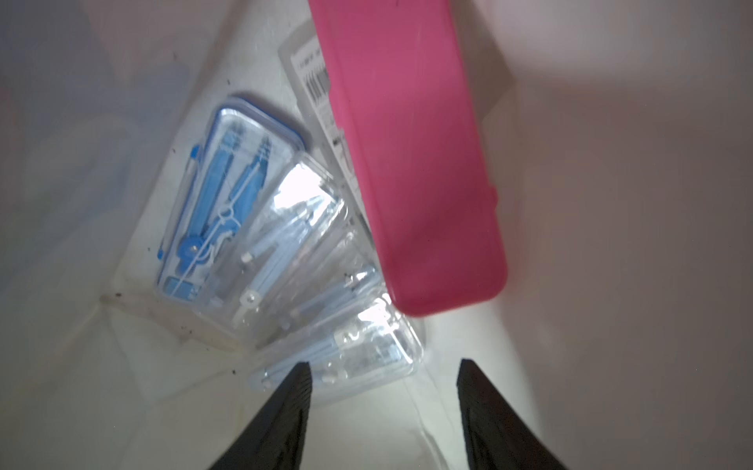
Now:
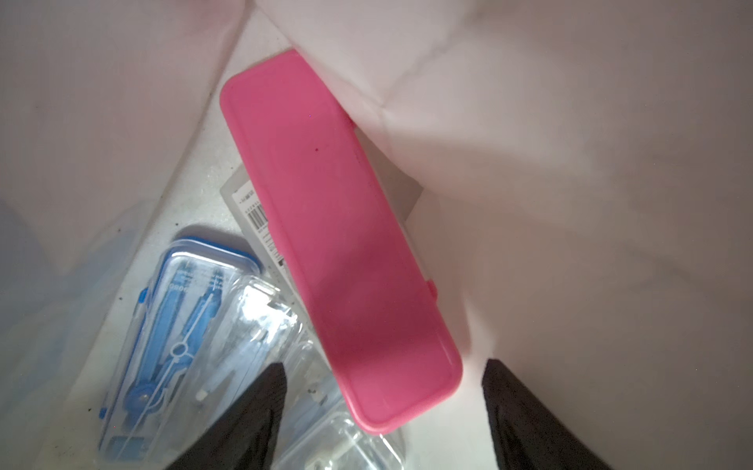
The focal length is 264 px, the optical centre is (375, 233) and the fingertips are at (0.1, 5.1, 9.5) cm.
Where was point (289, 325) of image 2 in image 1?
[335, 209]
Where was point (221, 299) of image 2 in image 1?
[268, 171]
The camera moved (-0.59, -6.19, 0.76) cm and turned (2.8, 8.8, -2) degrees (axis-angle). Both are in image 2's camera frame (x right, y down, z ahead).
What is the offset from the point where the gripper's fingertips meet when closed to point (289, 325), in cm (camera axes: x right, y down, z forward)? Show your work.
In image 1: (335, 209)
Lens distortion: small
Without the rotation = (335, 209) rotated by (-2.8, -8.8, 2) degrees = (293, 219)
Parallax in y = 219 - 325 = -106 px
Pixels from centre = 219 - 233 = -14 px
Depth = (focal length × move down - pixels from centre × move ahead) / parallax = (264 × (-6.19) - (-14) × 0.76) / (-106) = (-1634.16 - (-10.64)) / (-106) = -1623.52 / (-106) = 15.3 cm
Right of the camera ≈ -5.0 cm
Down from the camera ≈ 5.0 cm
Offset = (right, down, depth) - fingertips = (-5.0, 5.0, 15.3) - (0.1, 5.1, 9.5) = (-5.1, -0.1, 5.8) cm
If I closed now, would that point be between the fingertips? no
